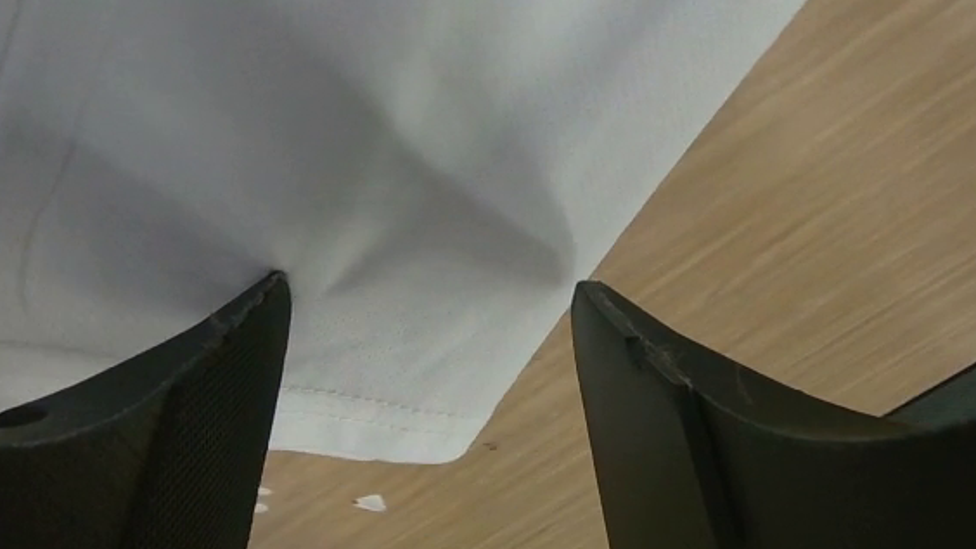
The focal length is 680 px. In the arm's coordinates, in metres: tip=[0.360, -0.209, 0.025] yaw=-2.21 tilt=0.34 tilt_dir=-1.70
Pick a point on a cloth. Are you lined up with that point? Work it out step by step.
Cloth: at (385, 44)
Going straight down, the gripper lands at: (418, 249)
Gap right in the picture ≈ -0.005 m
Gap up in the picture ≈ 0.054 m
Picture right, in the arm's axes = (cos(yaw), sin(yaw)) = (cos(-2.21), sin(-2.21)) = (-0.597, -0.803)
Picture up, in the arm's axes = (-sin(yaw), cos(yaw)) = (0.803, -0.597)
Move = gap right × picture right + gap up × picture up = -0.005 × (-0.597, -0.803) + 0.054 × (0.803, -0.597) = (0.046, -0.028) m
New position = tip + move = (0.360, -0.209) + (0.046, -0.028) = (0.406, -0.237) m
Distance to move = √(0.046² + (-0.028)²) = 0.054 m
Lined up (within 0.02 m)? 0.054 ≥ 0.02, so no
